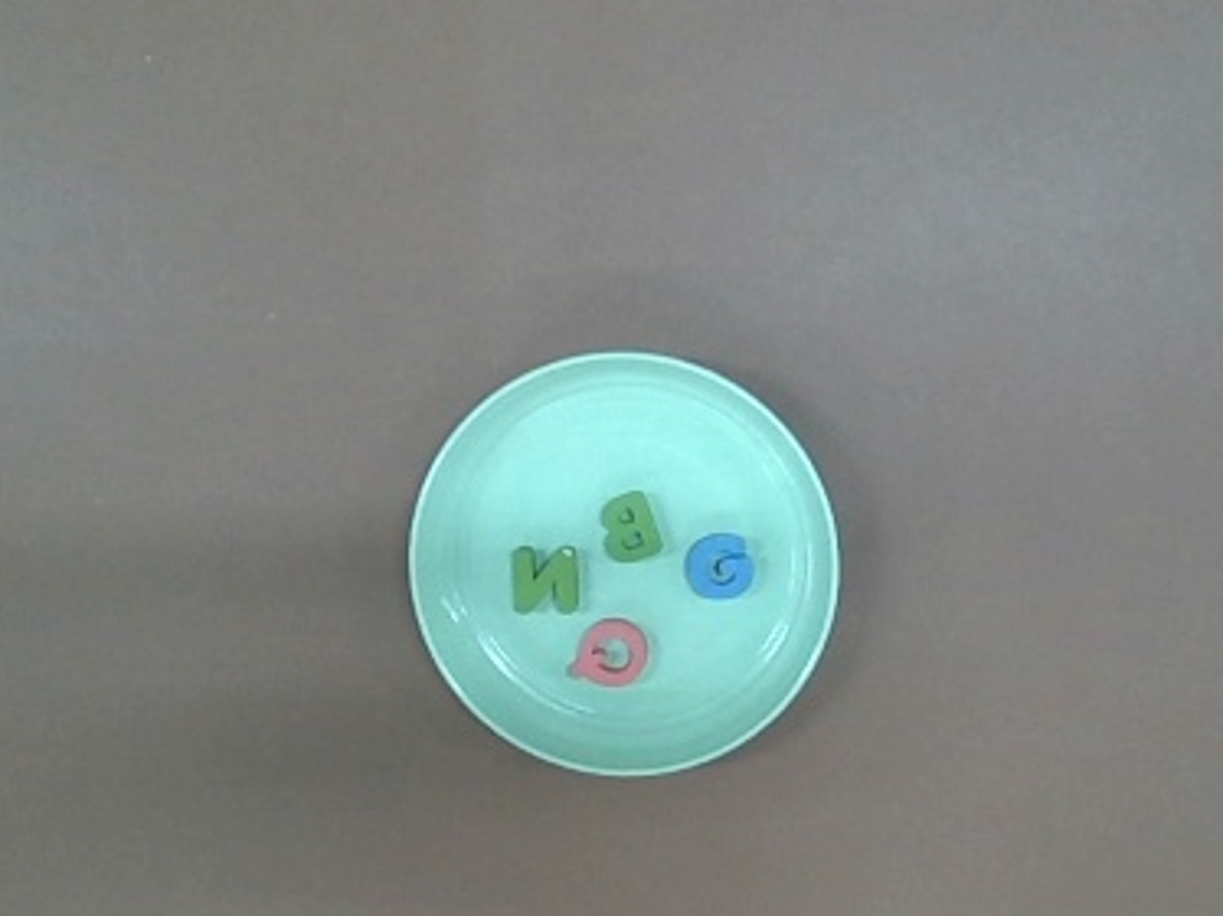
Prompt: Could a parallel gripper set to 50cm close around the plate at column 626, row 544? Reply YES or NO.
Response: YES.

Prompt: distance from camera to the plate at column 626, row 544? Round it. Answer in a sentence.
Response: That's 60cm.

